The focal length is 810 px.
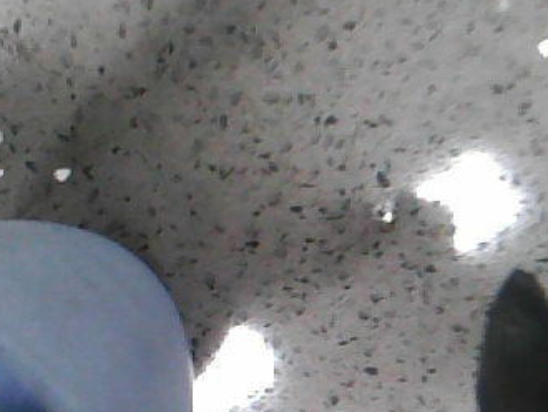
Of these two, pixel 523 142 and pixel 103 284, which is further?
pixel 523 142

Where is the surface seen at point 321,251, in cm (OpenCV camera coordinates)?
(1.1, 1.0, 18.8)

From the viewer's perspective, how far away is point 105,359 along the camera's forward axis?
0.103 metres

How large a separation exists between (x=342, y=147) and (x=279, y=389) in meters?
0.058

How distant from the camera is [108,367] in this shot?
102mm

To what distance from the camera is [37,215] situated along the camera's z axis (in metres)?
0.189

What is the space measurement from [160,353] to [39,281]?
35 mm

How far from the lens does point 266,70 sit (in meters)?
0.184

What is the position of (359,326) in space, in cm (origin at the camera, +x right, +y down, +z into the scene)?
(2.0, 2.8, 18.9)

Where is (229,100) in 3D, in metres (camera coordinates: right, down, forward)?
(-0.010, -0.024, 0.185)

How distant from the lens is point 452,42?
182 millimetres

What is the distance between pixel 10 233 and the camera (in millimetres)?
141

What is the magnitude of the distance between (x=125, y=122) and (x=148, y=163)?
11mm

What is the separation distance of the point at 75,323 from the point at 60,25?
10.0cm

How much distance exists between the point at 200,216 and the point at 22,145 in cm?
4.5

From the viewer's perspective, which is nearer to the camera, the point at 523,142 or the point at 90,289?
the point at 90,289

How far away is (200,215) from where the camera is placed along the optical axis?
0.188m

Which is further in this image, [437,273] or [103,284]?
[437,273]

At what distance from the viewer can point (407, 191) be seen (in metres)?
0.186

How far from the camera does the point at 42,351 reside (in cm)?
8.8
